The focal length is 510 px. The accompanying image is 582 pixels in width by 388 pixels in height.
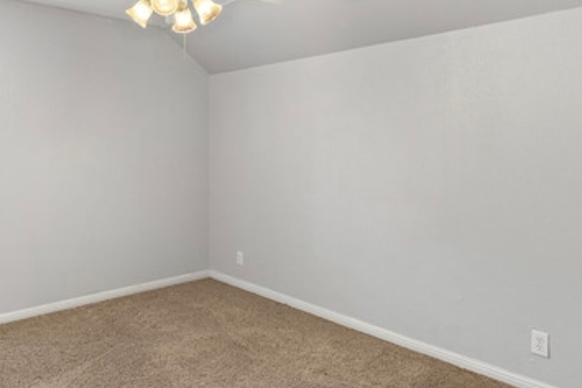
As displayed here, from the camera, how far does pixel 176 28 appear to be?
227cm

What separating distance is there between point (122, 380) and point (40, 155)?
1.80m

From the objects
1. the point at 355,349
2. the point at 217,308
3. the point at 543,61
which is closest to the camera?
the point at 543,61

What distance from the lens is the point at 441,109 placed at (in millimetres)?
3285

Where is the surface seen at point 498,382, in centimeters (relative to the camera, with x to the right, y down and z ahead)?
(113, 103, 313)

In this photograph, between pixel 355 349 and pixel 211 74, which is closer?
pixel 355 349

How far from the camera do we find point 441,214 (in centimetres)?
335

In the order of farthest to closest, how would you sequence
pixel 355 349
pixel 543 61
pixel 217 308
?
pixel 217 308, pixel 355 349, pixel 543 61

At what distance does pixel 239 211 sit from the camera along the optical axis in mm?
4674

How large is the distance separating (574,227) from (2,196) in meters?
3.55

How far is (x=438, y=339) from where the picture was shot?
3.42 metres

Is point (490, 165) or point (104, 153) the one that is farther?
point (104, 153)

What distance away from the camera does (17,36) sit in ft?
11.3

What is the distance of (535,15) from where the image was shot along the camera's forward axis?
2833 millimetres

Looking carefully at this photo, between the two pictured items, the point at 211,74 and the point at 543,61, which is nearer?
the point at 543,61

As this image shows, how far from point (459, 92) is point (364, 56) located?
2.48ft

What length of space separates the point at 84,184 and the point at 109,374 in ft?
5.31

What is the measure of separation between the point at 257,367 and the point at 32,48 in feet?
8.93

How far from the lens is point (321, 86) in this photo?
3929 mm

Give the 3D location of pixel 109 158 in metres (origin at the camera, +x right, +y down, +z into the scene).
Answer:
(-1.51, -0.29, 4.10)

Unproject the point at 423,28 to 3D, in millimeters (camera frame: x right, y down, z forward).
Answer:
(807, -1034, 3248)

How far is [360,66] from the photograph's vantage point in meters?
3.68

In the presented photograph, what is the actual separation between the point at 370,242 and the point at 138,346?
5.64 feet
